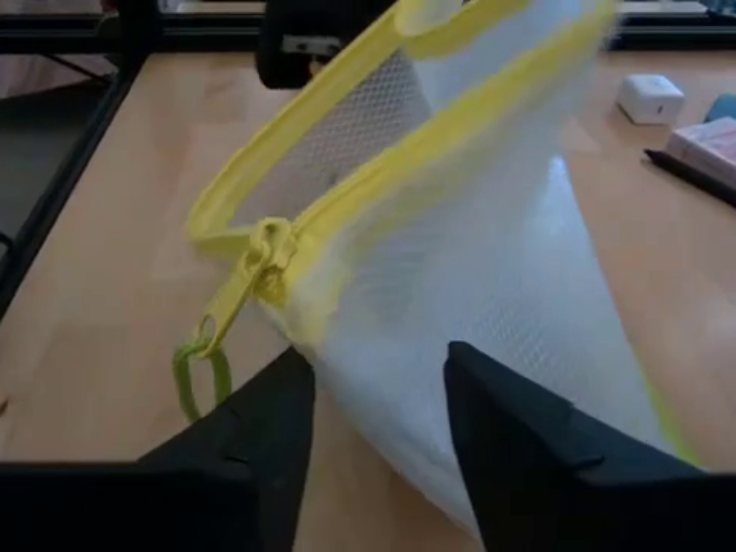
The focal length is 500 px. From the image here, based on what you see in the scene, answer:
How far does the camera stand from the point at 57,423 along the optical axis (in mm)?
222

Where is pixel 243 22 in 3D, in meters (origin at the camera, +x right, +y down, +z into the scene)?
(-0.147, -0.297, 0.573)

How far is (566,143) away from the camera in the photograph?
43.9 cm

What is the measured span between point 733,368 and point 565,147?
0.22 meters

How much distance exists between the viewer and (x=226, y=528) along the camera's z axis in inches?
1.90

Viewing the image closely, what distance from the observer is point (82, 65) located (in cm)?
55.2

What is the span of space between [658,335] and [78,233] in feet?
1.18

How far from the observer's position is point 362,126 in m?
0.14

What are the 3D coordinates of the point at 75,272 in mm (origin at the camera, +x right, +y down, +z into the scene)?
(-180, -2, 294)

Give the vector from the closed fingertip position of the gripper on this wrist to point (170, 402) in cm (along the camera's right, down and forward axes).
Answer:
(-9.7, 4.3, 12.5)

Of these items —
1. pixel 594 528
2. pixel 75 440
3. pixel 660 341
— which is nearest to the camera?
pixel 594 528

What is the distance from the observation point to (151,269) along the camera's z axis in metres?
0.30

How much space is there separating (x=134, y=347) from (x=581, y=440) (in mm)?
244

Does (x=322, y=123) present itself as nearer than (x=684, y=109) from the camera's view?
Yes

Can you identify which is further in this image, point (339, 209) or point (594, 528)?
point (339, 209)

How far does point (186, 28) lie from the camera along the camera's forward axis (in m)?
0.56

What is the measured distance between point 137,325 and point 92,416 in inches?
2.22

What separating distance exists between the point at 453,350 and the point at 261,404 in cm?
4.4

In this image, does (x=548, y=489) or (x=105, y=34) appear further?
(x=105, y=34)

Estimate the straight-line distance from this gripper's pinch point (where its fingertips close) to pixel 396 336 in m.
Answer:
0.01

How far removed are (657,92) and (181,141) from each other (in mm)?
417

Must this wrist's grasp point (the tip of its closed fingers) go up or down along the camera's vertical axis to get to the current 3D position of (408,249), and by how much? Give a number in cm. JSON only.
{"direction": "up", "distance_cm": 2.5}

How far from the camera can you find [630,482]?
5.4cm

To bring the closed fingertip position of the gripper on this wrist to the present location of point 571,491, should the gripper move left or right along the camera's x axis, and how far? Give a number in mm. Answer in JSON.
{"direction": "right", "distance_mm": 22}

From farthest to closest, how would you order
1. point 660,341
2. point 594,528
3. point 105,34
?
point 105,34, point 660,341, point 594,528

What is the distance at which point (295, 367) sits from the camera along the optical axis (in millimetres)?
89

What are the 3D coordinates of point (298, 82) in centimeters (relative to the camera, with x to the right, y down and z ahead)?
(-4.7, -13.0, 33.1)
